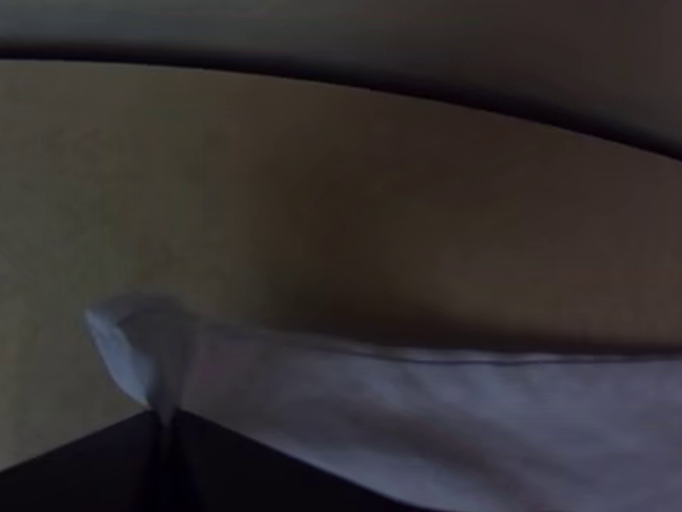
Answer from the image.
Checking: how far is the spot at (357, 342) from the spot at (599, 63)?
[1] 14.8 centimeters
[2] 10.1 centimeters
1
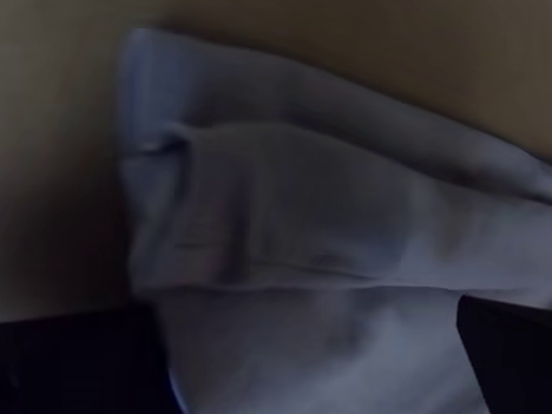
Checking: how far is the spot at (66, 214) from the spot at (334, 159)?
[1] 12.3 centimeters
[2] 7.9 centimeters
2
